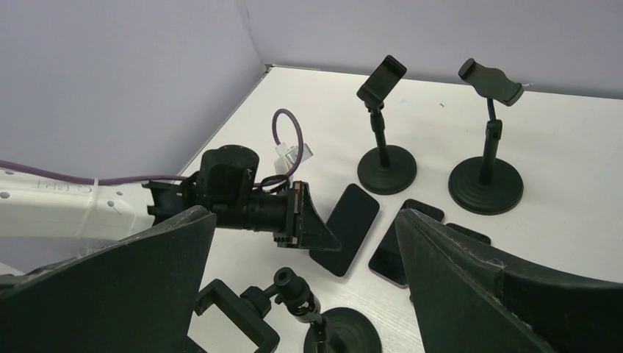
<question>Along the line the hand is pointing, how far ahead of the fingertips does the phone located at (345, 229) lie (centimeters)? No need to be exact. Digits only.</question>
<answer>19</answer>
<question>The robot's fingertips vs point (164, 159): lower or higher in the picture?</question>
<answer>lower</answer>
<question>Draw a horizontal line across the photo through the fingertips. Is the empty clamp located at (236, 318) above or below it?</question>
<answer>below</answer>
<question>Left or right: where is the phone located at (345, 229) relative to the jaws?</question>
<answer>right</answer>
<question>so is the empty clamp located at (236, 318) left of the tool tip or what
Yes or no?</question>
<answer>yes</answer>
